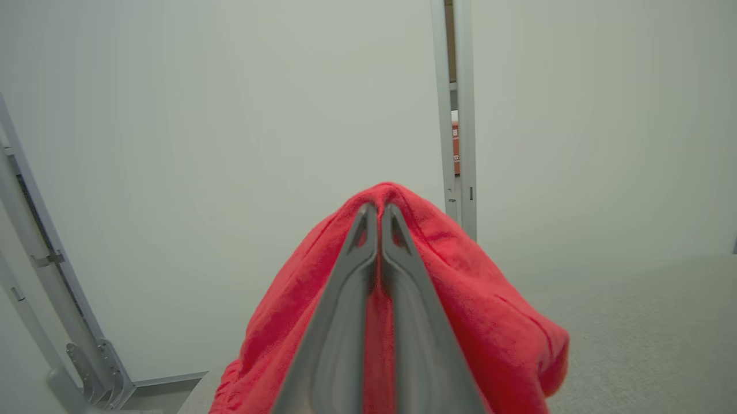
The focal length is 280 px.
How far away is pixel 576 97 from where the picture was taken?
0.667m

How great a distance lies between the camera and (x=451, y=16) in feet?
2.004

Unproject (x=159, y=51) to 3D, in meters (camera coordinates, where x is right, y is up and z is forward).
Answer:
(-0.442, 0.312, 0.581)

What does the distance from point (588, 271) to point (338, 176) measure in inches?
30.38

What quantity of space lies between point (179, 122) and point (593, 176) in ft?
3.367

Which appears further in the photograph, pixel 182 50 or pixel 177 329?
pixel 177 329

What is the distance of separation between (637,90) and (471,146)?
1.465ft

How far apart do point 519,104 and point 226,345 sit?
998 millimetres

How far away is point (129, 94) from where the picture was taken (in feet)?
1.957

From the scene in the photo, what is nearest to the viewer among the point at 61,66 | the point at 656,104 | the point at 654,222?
the point at 61,66

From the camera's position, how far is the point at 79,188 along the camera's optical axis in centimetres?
63.7

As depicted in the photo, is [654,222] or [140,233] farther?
[654,222]

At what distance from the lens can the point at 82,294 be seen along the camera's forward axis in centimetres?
70.4

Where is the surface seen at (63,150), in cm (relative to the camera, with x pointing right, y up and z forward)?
(-70.0, 10.8, 61.2)

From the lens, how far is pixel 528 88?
25.74 inches

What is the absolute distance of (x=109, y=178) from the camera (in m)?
0.638

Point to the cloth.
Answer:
(489, 322)

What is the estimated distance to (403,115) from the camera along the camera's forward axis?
65.8cm
